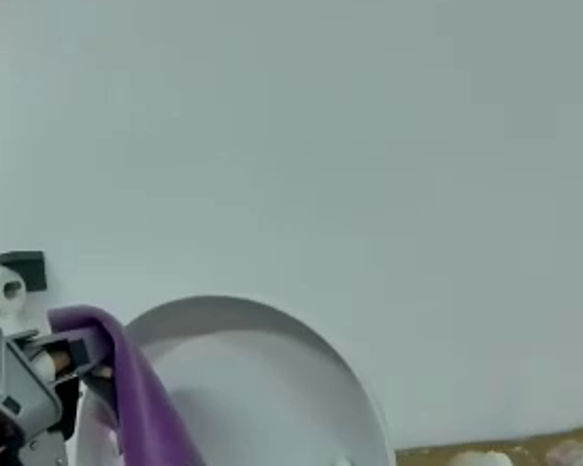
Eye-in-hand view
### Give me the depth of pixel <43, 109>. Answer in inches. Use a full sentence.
Pixel <43, 109> appears at a camera distance of 25.1 in.

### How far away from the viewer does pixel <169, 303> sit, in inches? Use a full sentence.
The camera sees pixel <169, 303> at a depth of 11.7 in.

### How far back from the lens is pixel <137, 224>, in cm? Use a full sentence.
From the lens, pixel <137, 224> is about 59.5 cm away.

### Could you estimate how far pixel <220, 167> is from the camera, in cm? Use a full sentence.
The depth of pixel <220, 167> is 59.7 cm.

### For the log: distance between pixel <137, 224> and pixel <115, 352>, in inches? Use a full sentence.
The distance of pixel <137, 224> from pixel <115, 352> is about 17.6 in.

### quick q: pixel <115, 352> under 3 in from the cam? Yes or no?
No.

